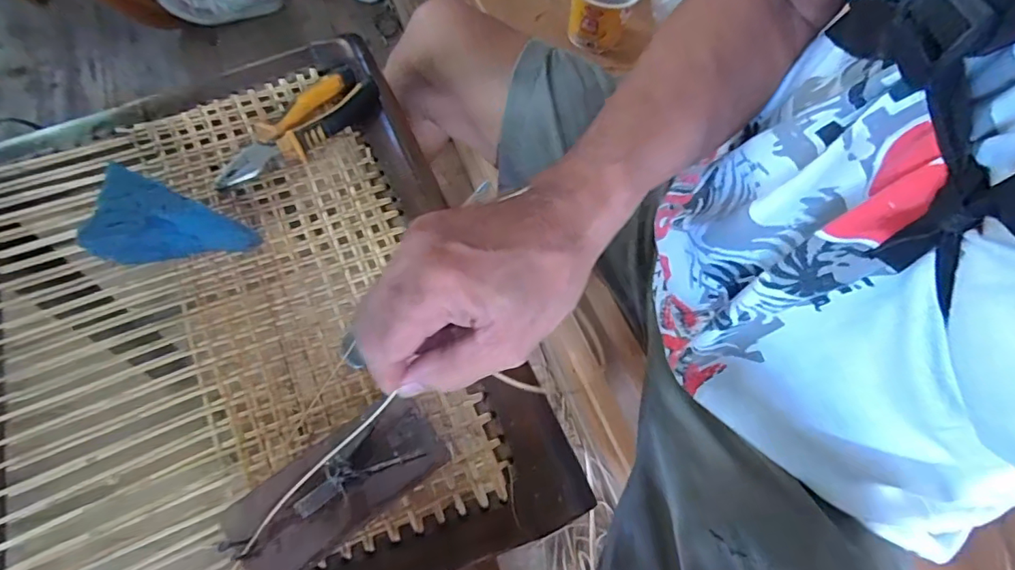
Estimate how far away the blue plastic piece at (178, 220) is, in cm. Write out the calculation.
Opposite edges: (105, 171), (262, 242)
Actual size across the line of sight ≈ 12.8 cm
Size in the image = √((262 − 105)² + (242 − 171)²) = 172 px
Focal length ≈ 510 px
Depth = focal length × actual size ÷ size in the image = 510 × 12.8 ÷ 172 = 38.0 cm
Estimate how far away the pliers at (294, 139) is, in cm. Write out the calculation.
Opposite edges: (215, 189), (373, 83)
Actual size across the line of sight ≈ 16.6 cm
Size in the image = √((373 − 215)² + (189 − 83)²) = 190 px
Depth = focal length × actual size ÷ size in the image = 510 × 16.6 ÷ 190 = 44.6 cm
